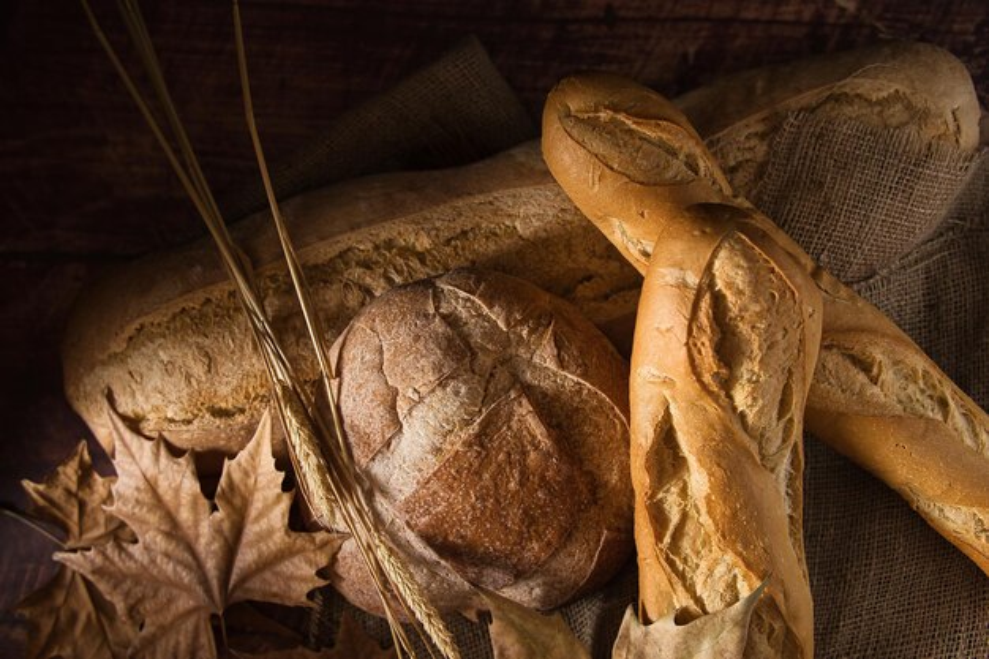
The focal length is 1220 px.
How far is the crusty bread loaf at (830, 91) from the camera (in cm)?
67.3
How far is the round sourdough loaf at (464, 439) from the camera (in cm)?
61.5
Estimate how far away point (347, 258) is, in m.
0.662
